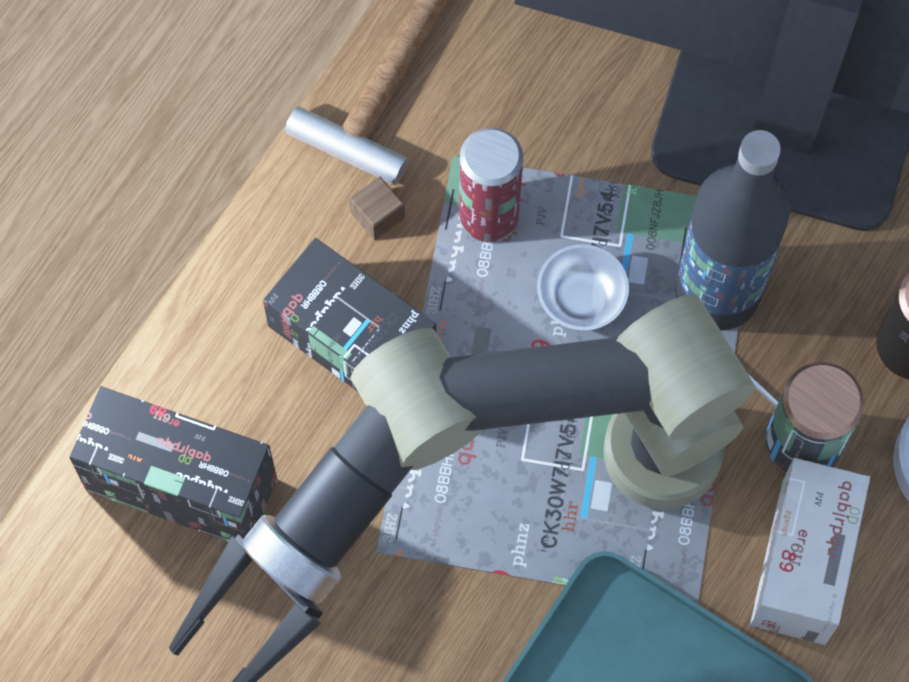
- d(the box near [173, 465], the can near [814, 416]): 0.52 meters
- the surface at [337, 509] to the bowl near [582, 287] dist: 0.37 meters
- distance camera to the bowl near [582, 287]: 2.10 meters
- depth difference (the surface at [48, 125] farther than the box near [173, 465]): 0.90 meters
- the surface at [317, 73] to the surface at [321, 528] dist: 1.12 meters
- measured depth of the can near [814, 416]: 1.94 meters
